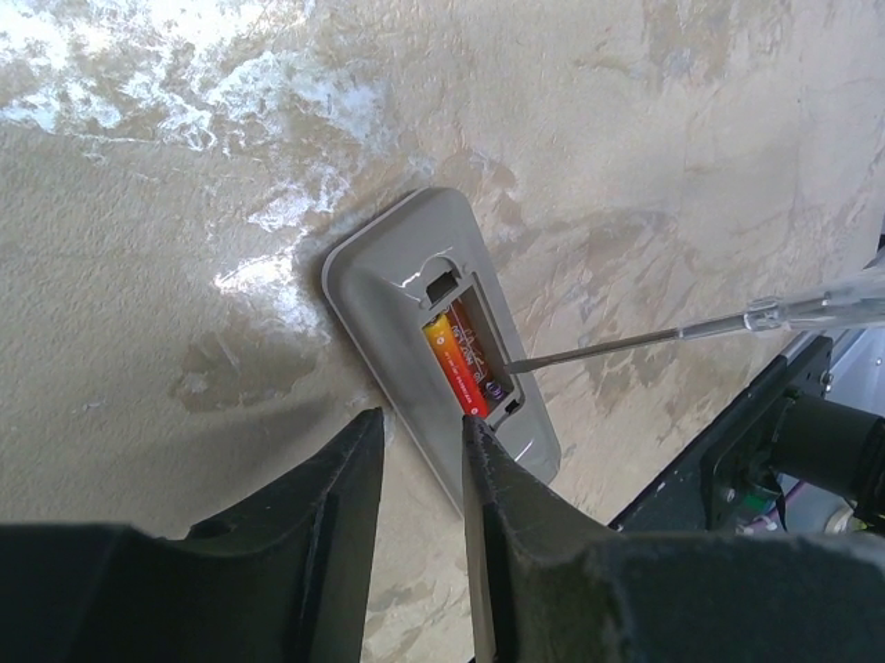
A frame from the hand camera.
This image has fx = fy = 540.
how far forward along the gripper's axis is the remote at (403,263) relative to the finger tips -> 0.030 metres
